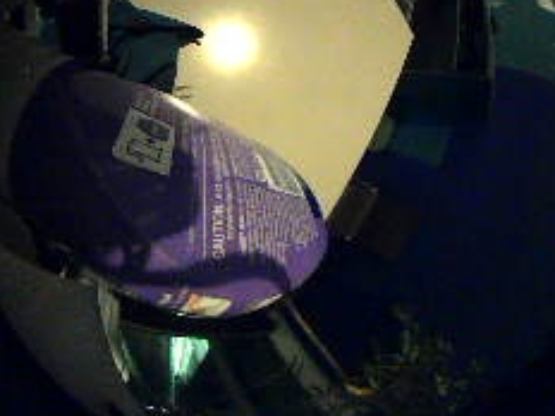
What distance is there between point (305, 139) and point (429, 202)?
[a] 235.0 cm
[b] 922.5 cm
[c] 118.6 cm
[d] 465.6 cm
c
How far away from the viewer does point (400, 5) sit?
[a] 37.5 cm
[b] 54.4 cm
b
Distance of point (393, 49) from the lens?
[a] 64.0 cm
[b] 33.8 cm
b
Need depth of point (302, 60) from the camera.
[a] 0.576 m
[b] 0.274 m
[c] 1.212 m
b
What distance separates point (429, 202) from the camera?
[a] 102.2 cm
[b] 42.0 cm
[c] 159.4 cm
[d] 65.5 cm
a
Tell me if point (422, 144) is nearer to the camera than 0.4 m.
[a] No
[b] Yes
a
